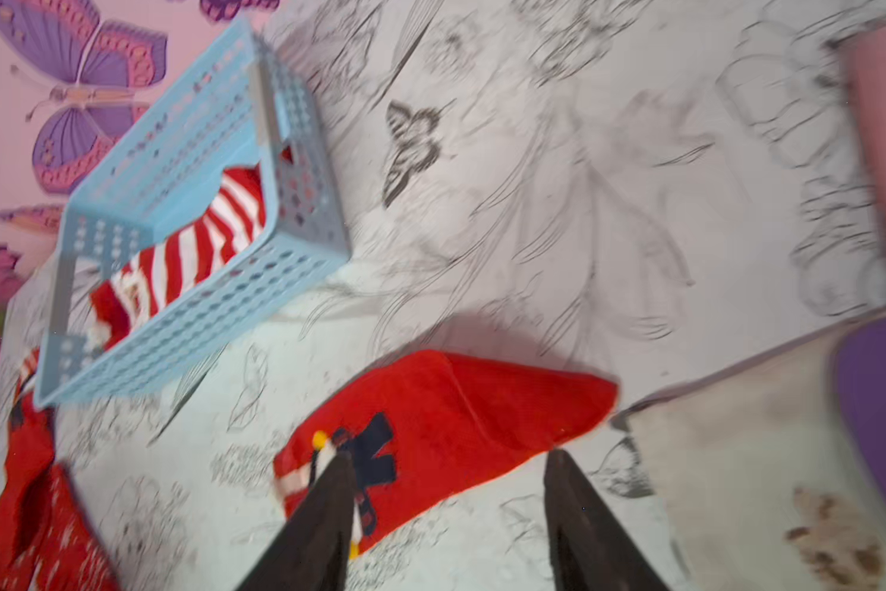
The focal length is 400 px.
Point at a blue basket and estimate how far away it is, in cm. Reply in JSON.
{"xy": [234, 112], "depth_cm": 39.5}
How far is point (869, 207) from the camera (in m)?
0.17
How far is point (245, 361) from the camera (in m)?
0.35
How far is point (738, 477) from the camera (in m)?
0.17
